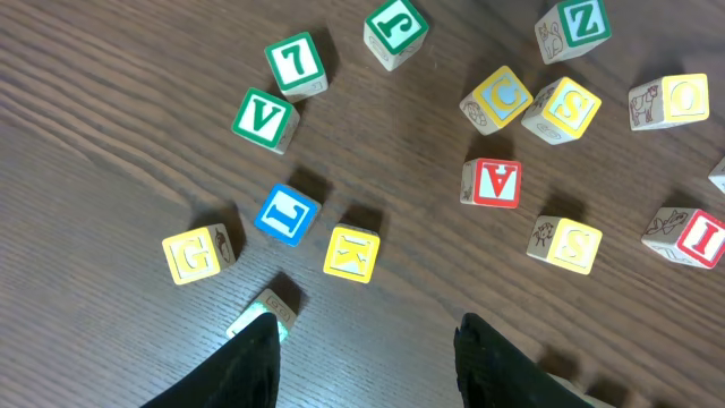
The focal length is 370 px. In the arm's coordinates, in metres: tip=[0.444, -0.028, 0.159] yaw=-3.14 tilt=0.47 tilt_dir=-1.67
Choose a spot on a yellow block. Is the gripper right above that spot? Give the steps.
Yellow block: at (354, 247)
Spot straight below the gripper: (351, 260)
Offset right in the picture ≈ 0.001 m
Offset up in the picture ≈ 0.008 m
Picture right, in the arm's axes = (cos(yaw), sin(yaw)) = (cos(-3.14), sin(-3.14)) = (-1.000, -0.002)
Picture up, in the arm's axes = (-sin(yaw), cos(yaw)) = (0.002, -1.000)
Move = offset right × picture right + offset up × picture up = 0.001 × (-1.000, -0.002) + 0.008 × (0.002, -1.000) = (-0.001, -0.008) m
New position = tip + move = (0.444, -0.028) + (-0.001, -0.008) = (0.443, -0.036) m
Distance to move = √((-0.001)² + (-0.008)²) = 0.008 m
Lined up (within 0.02 m)? 0.008 < 0.02, so yes
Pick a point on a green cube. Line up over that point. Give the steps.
Green cube: at (267, 117)
Spot straight below the gripper: (351, 260)
Offset right in the picture ≈ -0.053 m
Offset up in the picture ≈ 0.088 m
Picture right, in the arm's axes = (cos(yaw), sin(yaw)) = (cos(-3.14), sin(-3.14)) = (-1.000, -0.002)
Picture up, in the arm's axes = (-sin(yaw), cos(yaw)) = (0.002, -1.000)
Move = offset right × picture right + offset up × picture up = -0.053 × (-1.000, -0.002) + 0.088 × (0.002, -1.000) = (0.053, -0.088) m
New position = tip + move = (0.444, -0.028) + (0.053, -0.088) = (0.497, -0.116) m
Distance to move = √(0.053² + (-0.088)²) = 0.103 m
Lined up before moving (within 0.02 m)? 0.103 ≥ 0.02, so no
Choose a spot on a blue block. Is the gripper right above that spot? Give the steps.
Blue block: at (290, 210)
Spot straight below the gripper: (351, 260)
Offset right in the picture ≈ -0.038 m
Offset up in the picture ≈ 0.031 m
Picture right, in the arm's axes = (cos(yaw), sin(yaw)) = (cos(-3.14), sin(-3.14)) = (-1.000, -0.002)
Picture up, in the arm's axes = (-sin(yaw), cos(yaw)) = (0.002, -1.000)
Move = offset right × picture right + offset up × picture up = -0.038 × (-1.000, -0.002) + 0.031 × (0.002, -1.000) = (0.038, -0.031) m
New position = tip + move = (0.444, -0.028) + (0.038, -0.031) = (0.482, -0.059) m
Distance to move = √(0.038² + (-0.031)²) = 0.049 m
Lined up (within 0.02 m)? 0.049 ≥ 0.02, so no
